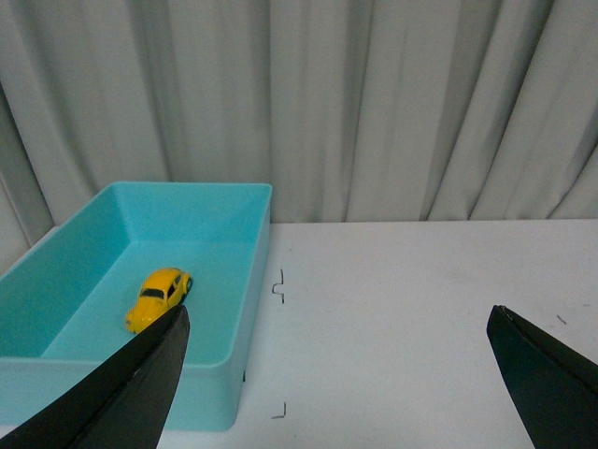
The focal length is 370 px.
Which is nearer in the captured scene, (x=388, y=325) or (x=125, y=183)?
(x=388, y=325)

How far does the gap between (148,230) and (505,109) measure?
1.743 feet

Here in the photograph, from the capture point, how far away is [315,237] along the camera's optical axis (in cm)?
60.5

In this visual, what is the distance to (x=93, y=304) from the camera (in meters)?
0.459

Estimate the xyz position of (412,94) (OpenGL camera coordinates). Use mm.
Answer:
(145, 172, -474)

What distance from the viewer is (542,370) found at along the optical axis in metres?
0.081

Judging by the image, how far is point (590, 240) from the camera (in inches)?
23.99

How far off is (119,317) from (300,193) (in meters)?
0.292

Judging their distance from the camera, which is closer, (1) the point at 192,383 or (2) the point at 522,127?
(1) the point at 192,383

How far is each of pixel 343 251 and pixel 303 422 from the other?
284 mm

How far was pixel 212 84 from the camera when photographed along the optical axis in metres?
0.467

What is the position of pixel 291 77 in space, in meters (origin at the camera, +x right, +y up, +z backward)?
(-0.009, 0.189, -0.460)

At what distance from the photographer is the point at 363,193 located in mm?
559

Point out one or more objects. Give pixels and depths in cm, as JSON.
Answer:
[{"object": "yellow beetle toy", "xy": [158, 296], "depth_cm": 41.3}, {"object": "turquoise bin", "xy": [245, 308], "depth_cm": 33.3}]

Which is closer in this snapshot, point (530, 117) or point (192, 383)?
point (192, 383)

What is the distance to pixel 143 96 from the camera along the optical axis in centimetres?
46.7

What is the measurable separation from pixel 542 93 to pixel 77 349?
644mm

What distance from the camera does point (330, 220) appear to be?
0.596 m
